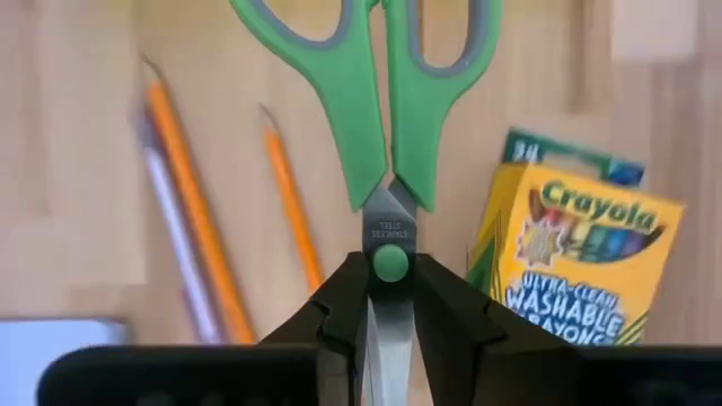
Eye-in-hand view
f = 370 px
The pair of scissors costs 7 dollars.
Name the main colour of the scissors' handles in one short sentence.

The scissors' handles are mainly green.

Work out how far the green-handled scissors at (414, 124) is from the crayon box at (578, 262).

Approximately 109 mm.

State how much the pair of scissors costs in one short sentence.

The pair of scissors costs 7 dollars.

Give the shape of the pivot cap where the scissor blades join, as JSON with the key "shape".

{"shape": "round"}

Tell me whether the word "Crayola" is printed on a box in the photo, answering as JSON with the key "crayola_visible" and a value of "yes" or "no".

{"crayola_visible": "yes"}

